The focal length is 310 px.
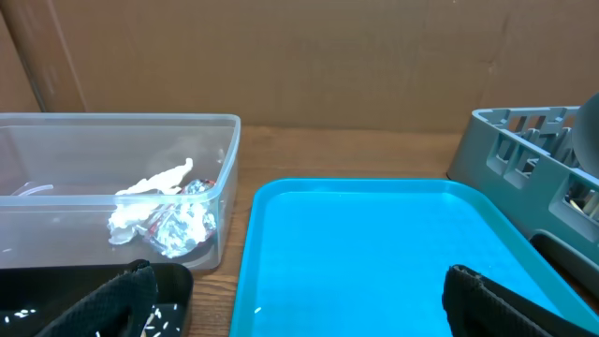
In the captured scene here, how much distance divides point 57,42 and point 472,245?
76.6 centimetres

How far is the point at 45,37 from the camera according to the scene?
22.34 inches

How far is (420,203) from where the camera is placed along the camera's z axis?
40.3 centimetres

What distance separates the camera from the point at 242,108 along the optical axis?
24.34 inches

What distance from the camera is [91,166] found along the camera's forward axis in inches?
16.16

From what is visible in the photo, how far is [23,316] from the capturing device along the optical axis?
0.251 metres

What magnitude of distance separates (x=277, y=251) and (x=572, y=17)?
62.9 centimetres

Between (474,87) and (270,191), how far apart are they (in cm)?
45.3

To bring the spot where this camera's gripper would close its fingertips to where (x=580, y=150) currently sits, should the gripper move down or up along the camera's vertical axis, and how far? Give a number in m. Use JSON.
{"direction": "up", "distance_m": 0.056}

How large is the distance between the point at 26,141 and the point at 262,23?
1.294 feet

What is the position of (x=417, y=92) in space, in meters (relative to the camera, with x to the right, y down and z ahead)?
(0.228, -0.150, 0.588)

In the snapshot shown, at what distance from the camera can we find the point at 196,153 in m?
0.408

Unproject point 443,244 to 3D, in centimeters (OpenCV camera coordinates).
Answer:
(15.9, 8.4, 33.8)

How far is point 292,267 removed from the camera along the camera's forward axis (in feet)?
0.998

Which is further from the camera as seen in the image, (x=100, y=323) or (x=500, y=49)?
(x=500, y=49)

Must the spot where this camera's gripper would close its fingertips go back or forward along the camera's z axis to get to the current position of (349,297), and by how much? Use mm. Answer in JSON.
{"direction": "forward", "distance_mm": 181}

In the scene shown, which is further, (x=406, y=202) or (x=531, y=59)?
(x=531, y=59)

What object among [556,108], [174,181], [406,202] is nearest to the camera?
[174,181]

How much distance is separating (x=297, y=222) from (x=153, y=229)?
0.160m

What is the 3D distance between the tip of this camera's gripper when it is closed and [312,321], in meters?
0.185

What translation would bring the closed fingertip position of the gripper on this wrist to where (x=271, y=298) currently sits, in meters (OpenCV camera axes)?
(-0.025, 0.082, 0.178)

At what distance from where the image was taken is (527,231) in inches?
13.30

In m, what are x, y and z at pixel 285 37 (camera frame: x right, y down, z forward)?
(-0.026, -0.239, 0.550)

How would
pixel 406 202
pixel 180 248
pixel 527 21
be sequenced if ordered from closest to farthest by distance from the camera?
pixel 180 248 < pixel 406 202 < pixel 527 21

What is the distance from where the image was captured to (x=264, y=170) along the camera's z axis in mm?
472

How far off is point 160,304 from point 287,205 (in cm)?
18.2

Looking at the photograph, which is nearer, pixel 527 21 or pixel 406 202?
pixel 406 202
